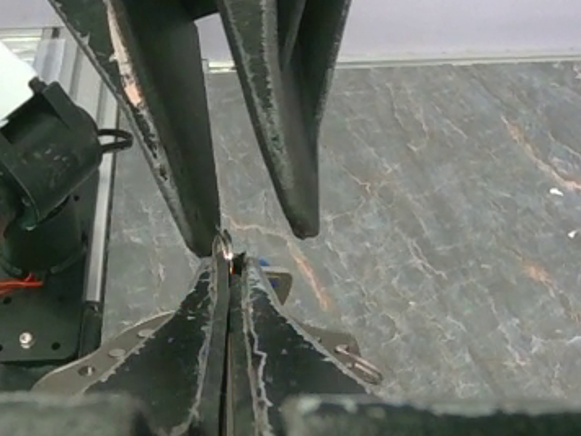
How far from the camera would you say point 144,299 is?
=> Maybe 524 millimeters.
How far from the camera would you say point 493,172 is?
=> Maybe 635 millimeters.
How far from the camera would you say point 199,286 is?
=> Maybe 123 millimeters.
How far from the camera would you say point 526,368 is?
=> Maybe 509 millimeters.
How far from the camera would you say point 353,26 is?
=> Maybe 793 millimeters.
How far from the camera would you say point 317,20 is?
=> Maybe 190 millimeters.
